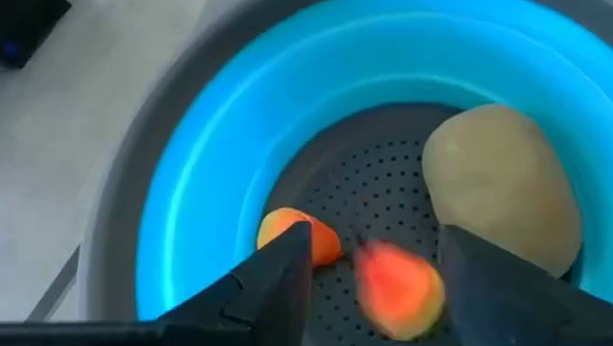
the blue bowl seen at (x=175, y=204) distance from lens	167 millimetres
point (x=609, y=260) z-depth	120 millimetres
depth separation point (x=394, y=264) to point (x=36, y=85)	1870 millimetres
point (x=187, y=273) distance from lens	162 millimetres
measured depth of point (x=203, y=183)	177 millimetres
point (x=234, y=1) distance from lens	164 millimetres
